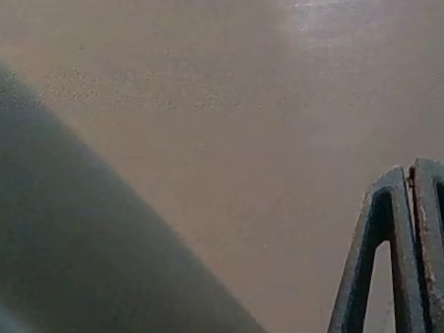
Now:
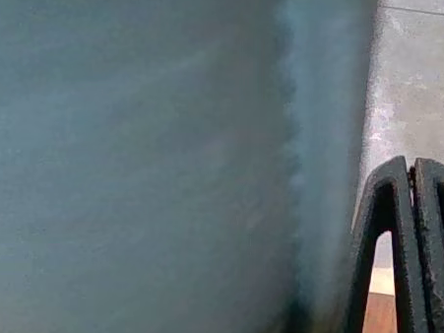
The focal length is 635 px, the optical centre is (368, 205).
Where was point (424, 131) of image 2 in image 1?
out of view
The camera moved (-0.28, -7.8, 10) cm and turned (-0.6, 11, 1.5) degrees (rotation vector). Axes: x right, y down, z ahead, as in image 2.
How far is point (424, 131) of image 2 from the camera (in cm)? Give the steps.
In image 1: out of view, so can't triangulate
Estimated depth ≈ 104.0 cm
